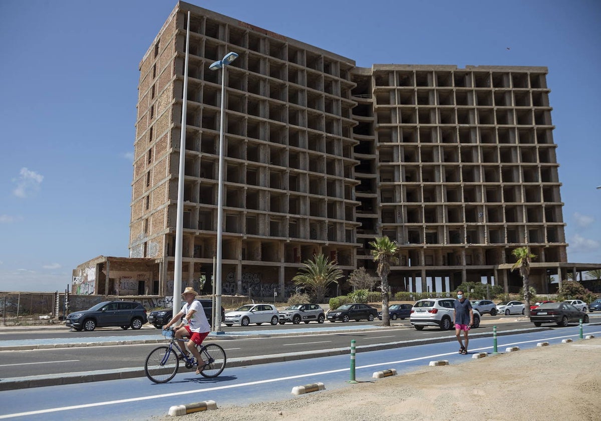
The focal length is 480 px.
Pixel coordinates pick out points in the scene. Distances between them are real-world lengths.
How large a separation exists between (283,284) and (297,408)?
50.4m

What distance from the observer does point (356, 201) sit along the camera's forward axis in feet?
222

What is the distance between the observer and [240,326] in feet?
101

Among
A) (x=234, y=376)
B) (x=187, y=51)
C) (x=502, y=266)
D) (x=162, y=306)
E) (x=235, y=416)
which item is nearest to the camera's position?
(x=235, y=416)

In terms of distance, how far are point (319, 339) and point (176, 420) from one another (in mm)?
13789

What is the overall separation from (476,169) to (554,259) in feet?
58.6

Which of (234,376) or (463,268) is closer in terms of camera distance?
(234,376)

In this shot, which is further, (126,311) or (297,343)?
(126,311)

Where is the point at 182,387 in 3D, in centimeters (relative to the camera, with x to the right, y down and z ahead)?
(-214, 321, 878)

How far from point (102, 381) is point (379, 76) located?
7330cm

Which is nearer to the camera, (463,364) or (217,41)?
(463,364)

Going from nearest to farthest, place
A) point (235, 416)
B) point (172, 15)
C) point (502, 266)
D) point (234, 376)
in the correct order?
point (235, 416) < point (234, 376) < point (172, 15) < point (502, 266)

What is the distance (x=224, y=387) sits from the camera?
347 inches

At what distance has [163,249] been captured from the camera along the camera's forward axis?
49.4 metres

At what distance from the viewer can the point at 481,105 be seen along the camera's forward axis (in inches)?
3014

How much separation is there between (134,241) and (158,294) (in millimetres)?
14367

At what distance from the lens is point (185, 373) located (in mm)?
10430

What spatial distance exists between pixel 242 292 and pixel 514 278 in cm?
4425

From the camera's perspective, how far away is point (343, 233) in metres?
64.8

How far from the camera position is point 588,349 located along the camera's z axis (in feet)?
48.3

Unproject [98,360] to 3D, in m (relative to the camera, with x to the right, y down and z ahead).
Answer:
(-5.16, 3.82, 12.38)

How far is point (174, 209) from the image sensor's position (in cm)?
5028

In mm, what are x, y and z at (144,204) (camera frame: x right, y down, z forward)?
(-18635, -750, 58094)
